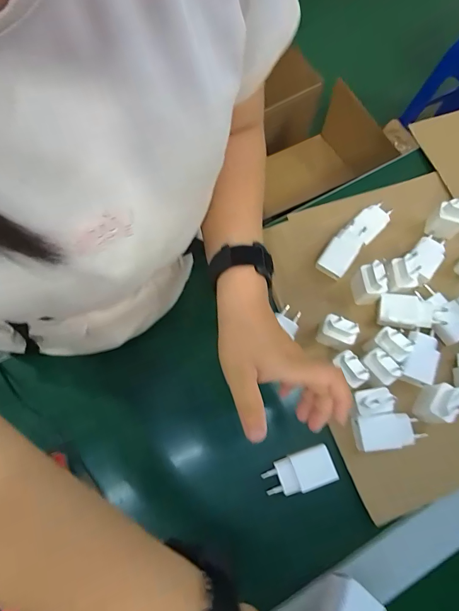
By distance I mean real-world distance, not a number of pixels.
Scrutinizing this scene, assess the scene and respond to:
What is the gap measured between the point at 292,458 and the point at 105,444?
243 millimetres

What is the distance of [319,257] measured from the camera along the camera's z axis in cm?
47.9

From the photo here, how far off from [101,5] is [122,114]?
4.2cm

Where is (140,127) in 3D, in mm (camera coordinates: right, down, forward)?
(-47, -93, 188)

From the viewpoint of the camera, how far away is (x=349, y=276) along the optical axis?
50.0cm

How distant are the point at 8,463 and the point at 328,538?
1.134ft

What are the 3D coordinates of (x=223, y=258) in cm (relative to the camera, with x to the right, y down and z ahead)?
(-0.5, -4.0, 30.8)

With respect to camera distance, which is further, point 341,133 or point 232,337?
point 341,133

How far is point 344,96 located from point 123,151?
996mm

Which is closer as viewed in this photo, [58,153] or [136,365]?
[58,153]

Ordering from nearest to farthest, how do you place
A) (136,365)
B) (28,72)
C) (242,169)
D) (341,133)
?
(28,72) → (242,169) → (136,365) → (341,133)

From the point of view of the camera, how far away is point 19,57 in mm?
147

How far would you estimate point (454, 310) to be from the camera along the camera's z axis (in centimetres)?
45.5

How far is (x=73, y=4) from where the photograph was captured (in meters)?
0.149

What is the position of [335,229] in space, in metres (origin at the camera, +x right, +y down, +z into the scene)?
(0.153, -0.110, 0.523)

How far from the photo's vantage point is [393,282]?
0.453m

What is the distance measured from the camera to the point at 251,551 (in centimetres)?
42.4

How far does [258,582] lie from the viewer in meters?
0.401

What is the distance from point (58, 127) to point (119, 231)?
0.216 feet

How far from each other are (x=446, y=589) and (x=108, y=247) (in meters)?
0.738

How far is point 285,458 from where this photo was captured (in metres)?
0.412

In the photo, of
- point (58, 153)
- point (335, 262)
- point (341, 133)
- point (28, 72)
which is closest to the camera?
point (28, 72)

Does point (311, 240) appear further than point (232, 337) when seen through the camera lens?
Yes
